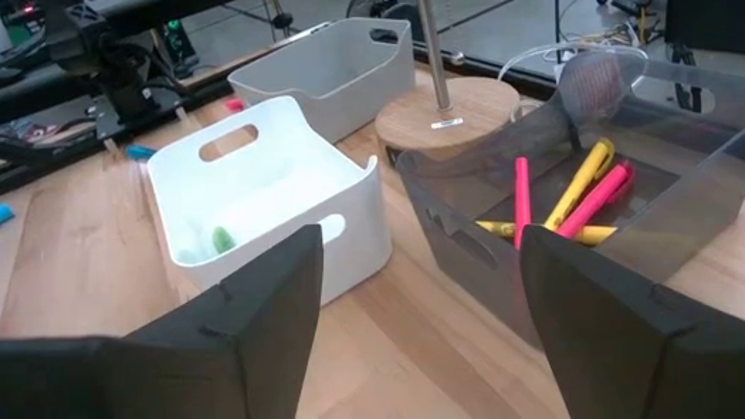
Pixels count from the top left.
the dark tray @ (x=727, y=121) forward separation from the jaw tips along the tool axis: 18.3 cm
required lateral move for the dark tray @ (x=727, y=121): right
